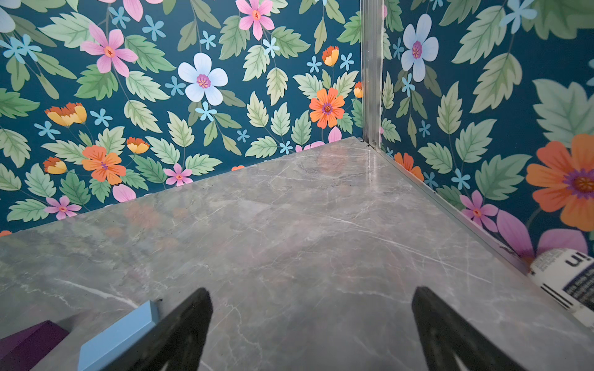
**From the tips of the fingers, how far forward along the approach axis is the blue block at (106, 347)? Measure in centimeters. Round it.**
5 cm.

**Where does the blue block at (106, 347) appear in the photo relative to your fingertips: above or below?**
In the photo, the blue block at (106, 347) is below the fingertips.

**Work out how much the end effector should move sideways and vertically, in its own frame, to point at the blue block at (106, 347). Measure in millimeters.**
Shift 194 mm to the left and 135 mm down.

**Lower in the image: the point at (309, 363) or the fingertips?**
The point at (309, 363) is lower in the image.

